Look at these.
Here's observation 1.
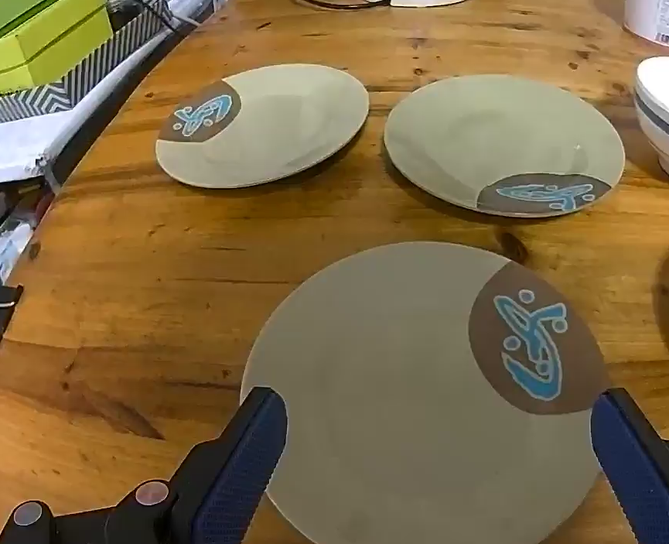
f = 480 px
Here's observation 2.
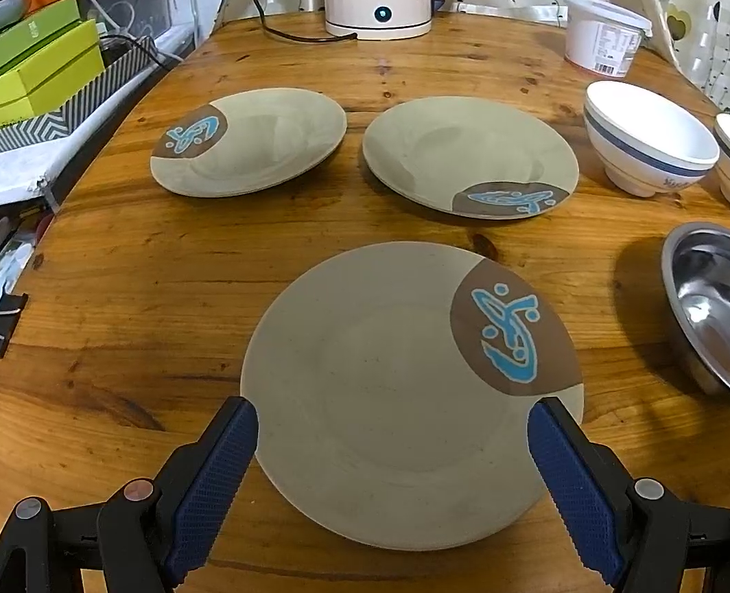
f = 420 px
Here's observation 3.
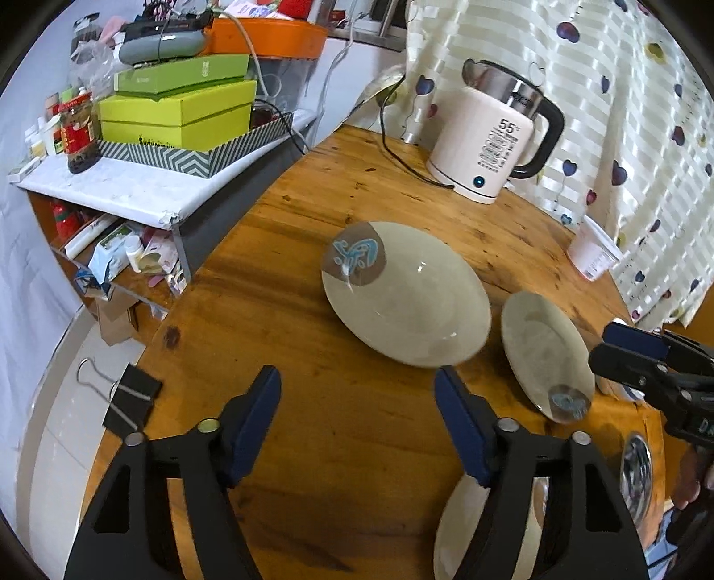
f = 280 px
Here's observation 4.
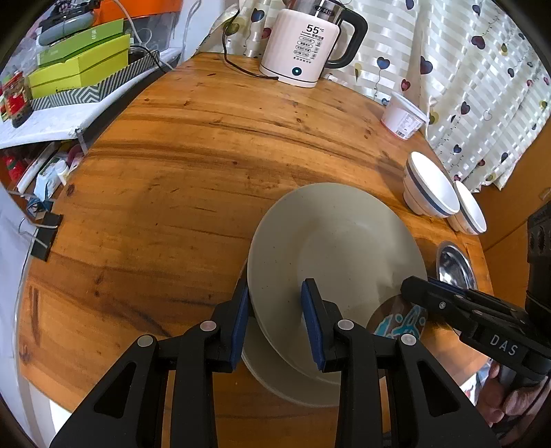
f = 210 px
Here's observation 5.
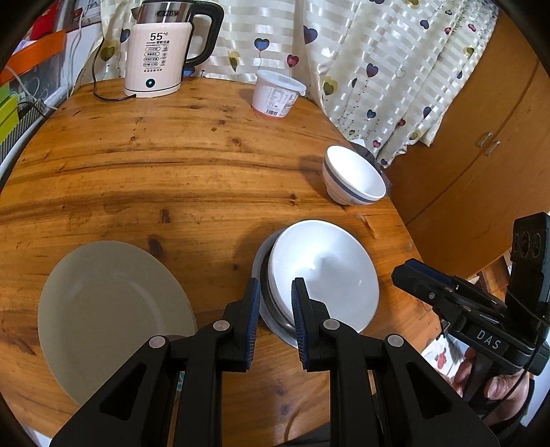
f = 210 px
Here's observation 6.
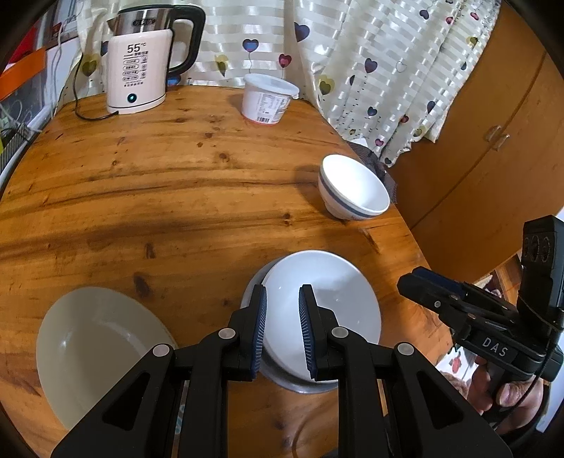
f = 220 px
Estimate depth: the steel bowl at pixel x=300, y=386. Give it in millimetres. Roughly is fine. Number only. 133
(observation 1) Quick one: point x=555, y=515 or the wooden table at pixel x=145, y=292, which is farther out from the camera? wooden table at pixel x=145, y=292
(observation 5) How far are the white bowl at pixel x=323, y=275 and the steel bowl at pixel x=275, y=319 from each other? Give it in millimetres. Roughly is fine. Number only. 62
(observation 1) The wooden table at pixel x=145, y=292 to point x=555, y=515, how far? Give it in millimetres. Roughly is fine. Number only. 228
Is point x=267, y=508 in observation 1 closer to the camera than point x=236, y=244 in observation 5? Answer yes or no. yes
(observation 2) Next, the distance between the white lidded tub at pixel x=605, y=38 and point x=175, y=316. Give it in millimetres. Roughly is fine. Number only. 526
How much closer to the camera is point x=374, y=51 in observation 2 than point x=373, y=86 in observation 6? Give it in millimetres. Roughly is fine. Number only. 234
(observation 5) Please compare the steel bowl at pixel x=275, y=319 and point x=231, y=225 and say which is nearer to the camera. steel bowl at pixel x=275, y=319
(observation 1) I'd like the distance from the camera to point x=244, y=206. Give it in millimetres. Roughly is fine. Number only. 284
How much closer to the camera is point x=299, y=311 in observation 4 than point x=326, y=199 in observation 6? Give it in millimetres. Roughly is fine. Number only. 160
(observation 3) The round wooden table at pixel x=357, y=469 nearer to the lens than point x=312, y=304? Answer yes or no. yes
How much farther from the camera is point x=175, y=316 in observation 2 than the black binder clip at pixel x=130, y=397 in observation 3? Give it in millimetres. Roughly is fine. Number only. 93
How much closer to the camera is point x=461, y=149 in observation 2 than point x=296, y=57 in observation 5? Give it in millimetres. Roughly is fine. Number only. 241
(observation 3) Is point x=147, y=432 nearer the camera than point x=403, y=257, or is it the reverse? point x=147, y=432
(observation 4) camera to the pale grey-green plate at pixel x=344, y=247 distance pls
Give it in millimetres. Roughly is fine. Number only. 153
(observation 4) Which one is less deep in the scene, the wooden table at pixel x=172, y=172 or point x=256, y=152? wooden table at pixel x=172, y=172
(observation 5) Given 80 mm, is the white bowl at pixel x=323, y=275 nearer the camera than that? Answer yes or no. no
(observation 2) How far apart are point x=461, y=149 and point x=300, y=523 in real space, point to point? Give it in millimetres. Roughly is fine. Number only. 257
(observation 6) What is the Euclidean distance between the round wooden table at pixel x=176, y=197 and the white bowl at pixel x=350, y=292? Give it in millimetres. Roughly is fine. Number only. 225
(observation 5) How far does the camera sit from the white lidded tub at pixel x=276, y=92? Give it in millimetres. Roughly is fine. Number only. 374
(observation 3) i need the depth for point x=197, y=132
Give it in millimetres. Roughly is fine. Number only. 257
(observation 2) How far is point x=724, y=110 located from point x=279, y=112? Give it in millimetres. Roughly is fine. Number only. 1041
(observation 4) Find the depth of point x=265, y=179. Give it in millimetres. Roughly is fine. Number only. 218
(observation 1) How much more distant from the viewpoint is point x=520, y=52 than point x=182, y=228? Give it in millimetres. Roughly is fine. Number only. 100
